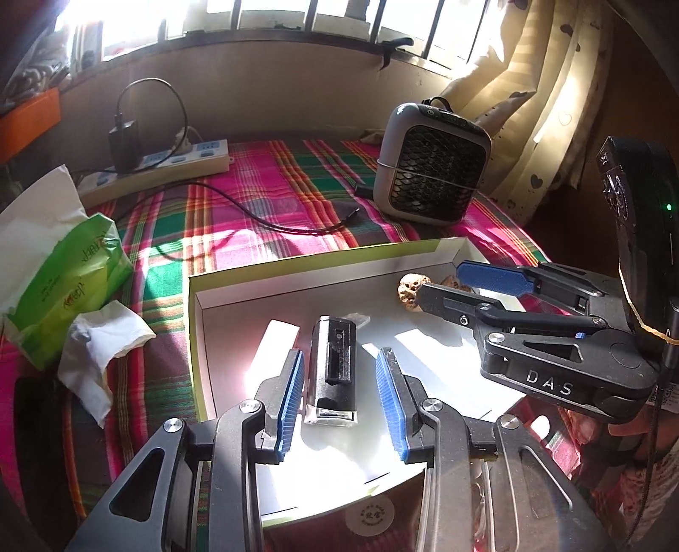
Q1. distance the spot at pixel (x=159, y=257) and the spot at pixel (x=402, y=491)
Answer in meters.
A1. approximately 0.256 meters

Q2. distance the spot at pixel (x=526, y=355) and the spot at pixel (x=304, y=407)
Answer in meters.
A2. approximately 0.121 meters

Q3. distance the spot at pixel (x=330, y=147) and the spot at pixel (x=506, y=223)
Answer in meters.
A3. approximately 0.334 meters

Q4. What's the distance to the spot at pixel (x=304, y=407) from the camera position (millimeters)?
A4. approximately 143 millimeters

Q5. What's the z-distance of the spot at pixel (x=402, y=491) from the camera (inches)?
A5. approximately 4.3 inches

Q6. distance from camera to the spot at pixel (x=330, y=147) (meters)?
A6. approximately 0.417 meters

